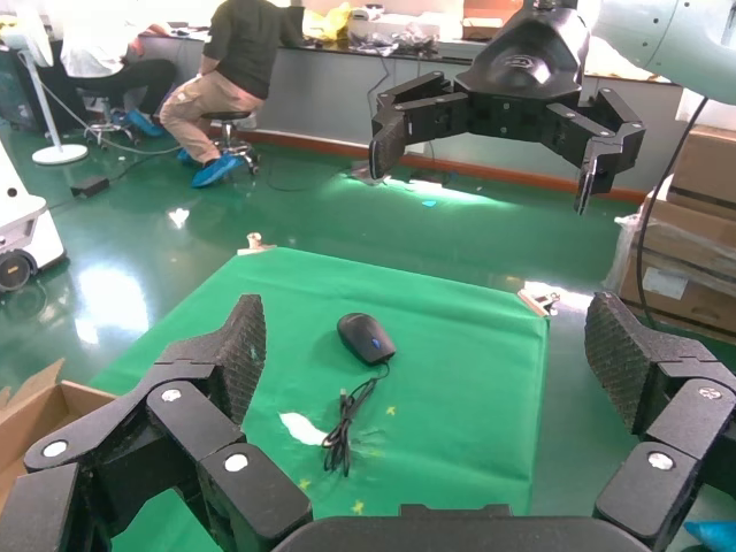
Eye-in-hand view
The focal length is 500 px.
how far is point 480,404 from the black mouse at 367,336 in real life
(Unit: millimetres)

Close to 195 millimeters.

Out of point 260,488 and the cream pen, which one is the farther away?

I can't find the cream pen in this picture.

